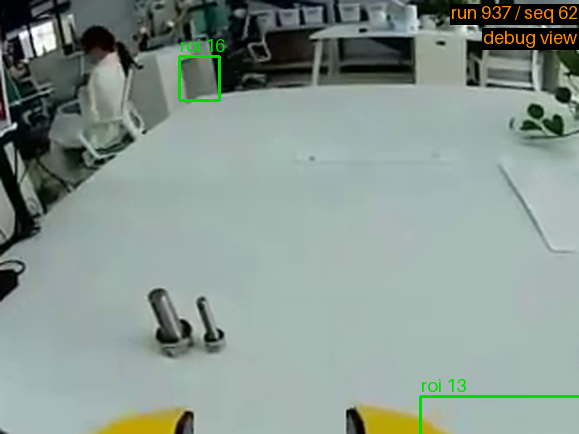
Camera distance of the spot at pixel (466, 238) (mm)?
453 mm

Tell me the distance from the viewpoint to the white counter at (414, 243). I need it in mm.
461 mm

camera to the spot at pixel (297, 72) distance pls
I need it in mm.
5059 mm

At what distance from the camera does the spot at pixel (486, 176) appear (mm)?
589 mm

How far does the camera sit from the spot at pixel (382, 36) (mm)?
2820 mm

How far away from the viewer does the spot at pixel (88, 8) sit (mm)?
5045 mm

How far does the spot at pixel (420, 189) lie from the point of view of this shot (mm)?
570 mm

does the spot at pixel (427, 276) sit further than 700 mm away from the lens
no

